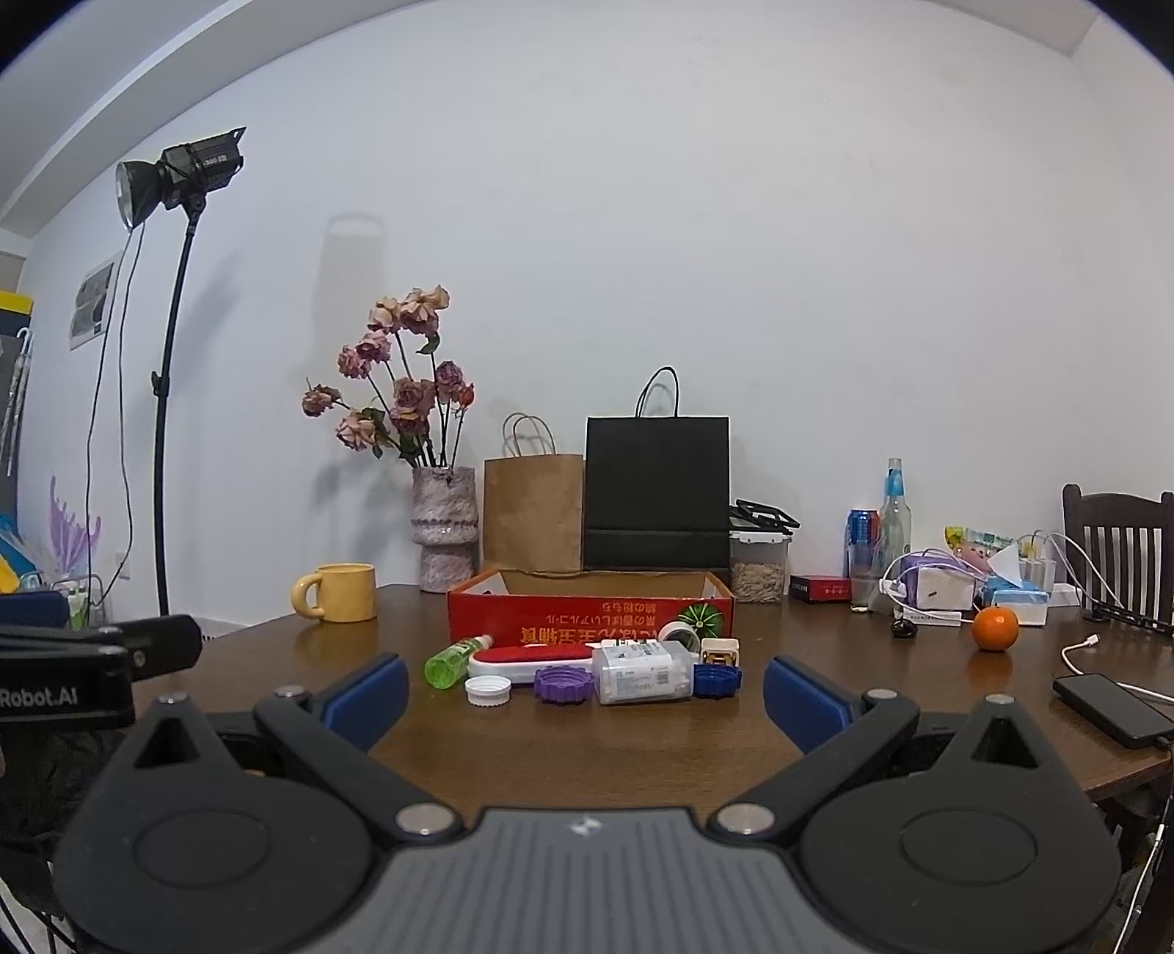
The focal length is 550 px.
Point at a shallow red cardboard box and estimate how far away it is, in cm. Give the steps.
Location: (515, 607)
Opposite edges: (448, 608), (732, 608)
Apparent size = 732 - 448 = 284 px
Real size: about 32.4 cm
Distance = focal length * real size / apparent size = 550 * 32.4 / 284 = 62.7 cm
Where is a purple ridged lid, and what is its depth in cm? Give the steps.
Location: (556, 684)
Opposite edges: (533, 685), (592, 685)
Apparent size = 592 - 533 = 59 px
Real size: about 5.2 cm
Distance = focal length * real size / apparent size = 550 * 5.2 / 59 = 48.5 cm
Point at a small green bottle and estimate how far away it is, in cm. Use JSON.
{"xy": [446, 667], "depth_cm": 49.7}
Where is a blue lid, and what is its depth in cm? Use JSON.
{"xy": [711, 680], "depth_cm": 47.1}
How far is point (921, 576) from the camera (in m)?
0.71
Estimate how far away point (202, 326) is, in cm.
123.8
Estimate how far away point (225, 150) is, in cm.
80.7
